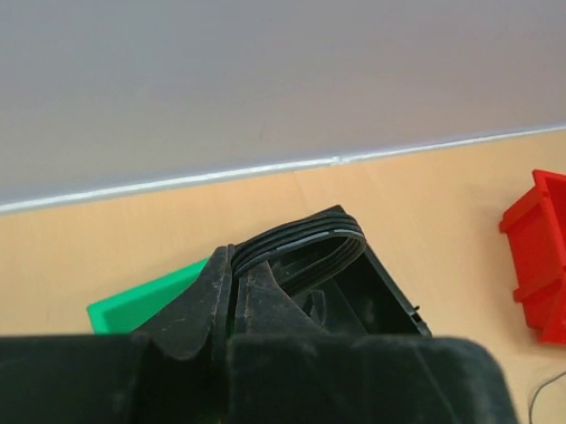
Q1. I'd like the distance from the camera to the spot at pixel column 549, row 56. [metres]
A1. That's 0.516 metres.

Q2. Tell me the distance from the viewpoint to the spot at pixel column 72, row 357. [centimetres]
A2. The spot at pixel column 72, row 357 sits about 3.2 centimetres away.

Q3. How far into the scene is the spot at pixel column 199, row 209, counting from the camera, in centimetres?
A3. Around 47.9 centimetres.

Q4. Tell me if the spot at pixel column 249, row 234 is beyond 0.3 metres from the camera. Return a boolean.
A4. true

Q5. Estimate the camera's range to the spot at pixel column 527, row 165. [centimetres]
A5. It's about 61.4 centimetres away.

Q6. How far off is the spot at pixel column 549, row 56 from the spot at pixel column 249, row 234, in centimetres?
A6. About 40.2 centimetres apart.

